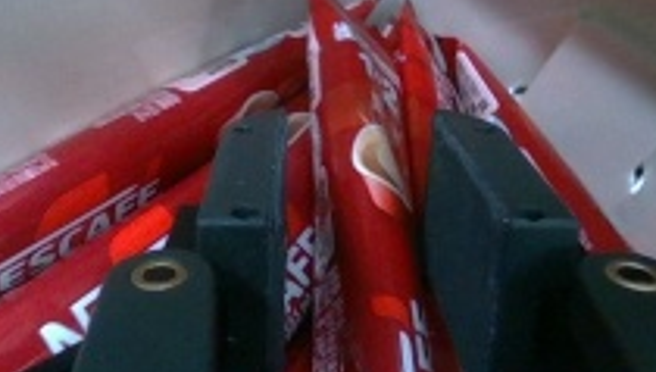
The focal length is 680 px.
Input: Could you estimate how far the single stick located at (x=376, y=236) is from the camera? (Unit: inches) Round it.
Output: 3
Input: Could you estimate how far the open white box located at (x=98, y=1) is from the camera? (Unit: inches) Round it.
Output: 4
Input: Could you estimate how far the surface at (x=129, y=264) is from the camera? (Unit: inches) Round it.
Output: 3
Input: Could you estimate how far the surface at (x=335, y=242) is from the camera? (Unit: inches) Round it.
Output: 4
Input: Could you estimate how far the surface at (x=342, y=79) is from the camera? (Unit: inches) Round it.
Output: 4
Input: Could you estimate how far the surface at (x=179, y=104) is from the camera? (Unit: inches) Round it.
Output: 5
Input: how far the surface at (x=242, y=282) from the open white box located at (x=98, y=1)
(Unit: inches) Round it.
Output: 2
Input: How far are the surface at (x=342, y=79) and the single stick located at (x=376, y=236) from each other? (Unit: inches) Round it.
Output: 1
